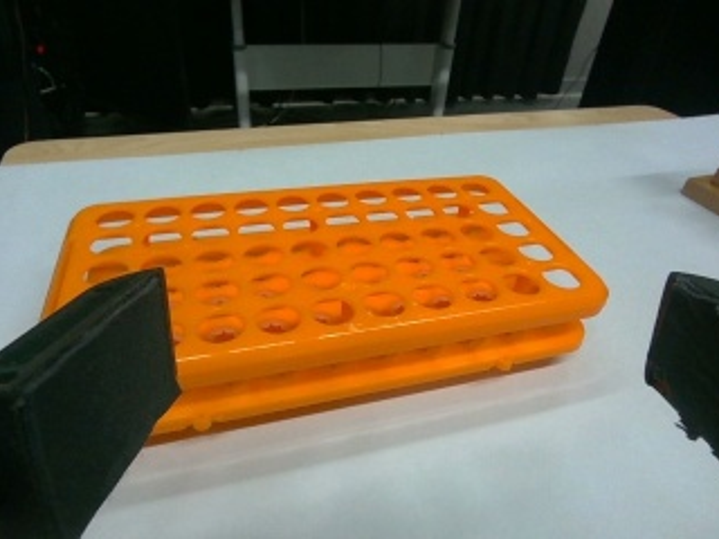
[request] which one closer to camera, the orange tube rack at 326,279 or the spot at 135,329?
[reply] the spot at 135,329
[request] Estimate how far the spot at 135,329 lies from the spot at 383,472 in the physical scene. A rough figure will do.
[reply] 6 inches
[request] whats closer to the camera the spot at 639,293 or the spot at 702,147
[reply] the spot at 639,293
[request] is the camera less than 11 inches away from the spot at 106,513
Return a boolean.
[reply] true
[request] Compute the depth of the spot at 383,472 in camera coordinates. A rough figure will do.
[reply] 8 inches
[request] What's the depth to the spot at 439,492? A rough figure will do.
[reply] 8 inches
[request] What's the z-distance of the spot at 106,59 from the camera? A rough figure will do.
[reply] 65 inches
